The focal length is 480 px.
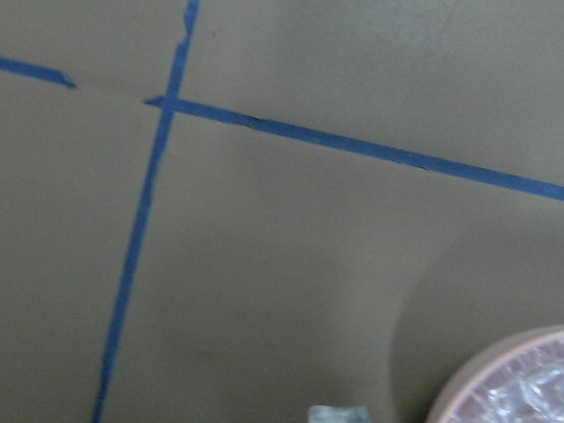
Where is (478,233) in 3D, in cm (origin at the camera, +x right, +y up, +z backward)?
(14.0, -1.6, -33.9)

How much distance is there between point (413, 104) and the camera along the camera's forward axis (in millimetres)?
343

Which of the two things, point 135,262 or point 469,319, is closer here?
point 469,319

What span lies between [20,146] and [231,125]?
0.534 ft

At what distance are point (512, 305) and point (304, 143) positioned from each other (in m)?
0.187

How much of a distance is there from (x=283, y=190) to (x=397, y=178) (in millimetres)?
83

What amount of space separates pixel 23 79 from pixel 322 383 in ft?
1.048

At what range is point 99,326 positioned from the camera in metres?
0.368

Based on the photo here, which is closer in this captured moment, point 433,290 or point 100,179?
point 433,290

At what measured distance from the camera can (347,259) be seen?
1.145 feet

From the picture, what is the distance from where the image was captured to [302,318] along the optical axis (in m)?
0.353

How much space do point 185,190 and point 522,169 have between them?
0.244 meters

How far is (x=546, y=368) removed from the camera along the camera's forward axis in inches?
11.31

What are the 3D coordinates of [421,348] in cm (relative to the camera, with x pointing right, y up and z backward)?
(9.9, -9.7, -34.3)

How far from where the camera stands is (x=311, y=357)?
35.2 centimetres

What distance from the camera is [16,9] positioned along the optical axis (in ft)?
1.221

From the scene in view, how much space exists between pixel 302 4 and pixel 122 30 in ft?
0.448

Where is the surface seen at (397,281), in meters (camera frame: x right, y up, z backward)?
(0.083, -0.050, -0.345)

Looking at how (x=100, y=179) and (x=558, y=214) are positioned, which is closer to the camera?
(x=558, y=214)

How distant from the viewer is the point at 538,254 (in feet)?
1.099

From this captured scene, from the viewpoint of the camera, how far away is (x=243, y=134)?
355mm
